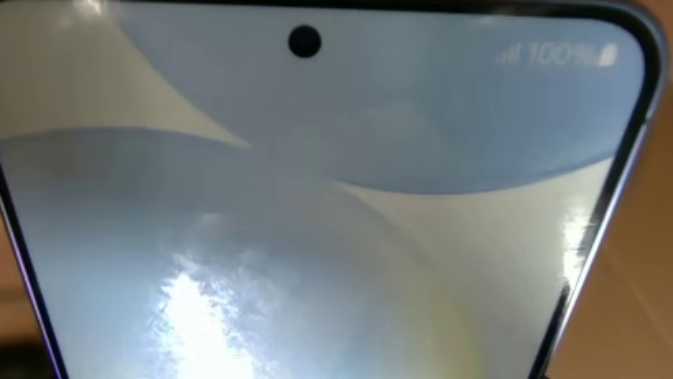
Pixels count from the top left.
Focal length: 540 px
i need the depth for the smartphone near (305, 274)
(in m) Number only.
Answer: 0.071
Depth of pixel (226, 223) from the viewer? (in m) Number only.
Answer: 0.067
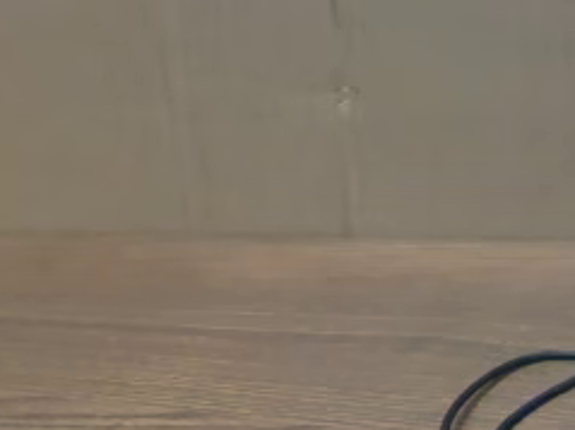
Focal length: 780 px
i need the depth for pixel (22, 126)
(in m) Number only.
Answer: 0.727
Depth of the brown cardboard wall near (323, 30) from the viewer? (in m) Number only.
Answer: 0.615
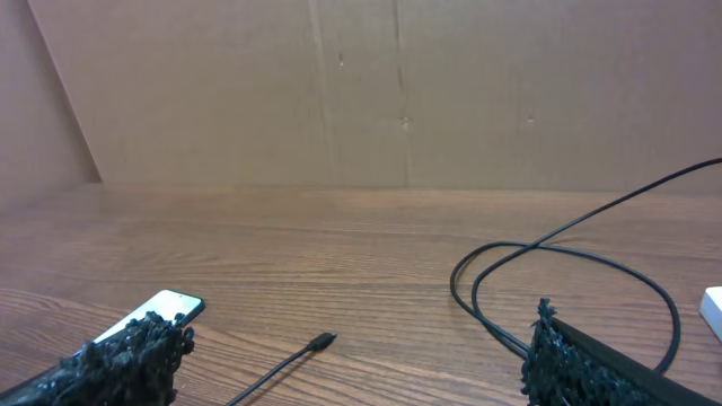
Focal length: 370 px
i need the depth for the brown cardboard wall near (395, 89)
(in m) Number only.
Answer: 0.601
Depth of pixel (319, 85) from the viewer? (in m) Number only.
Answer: 0.643
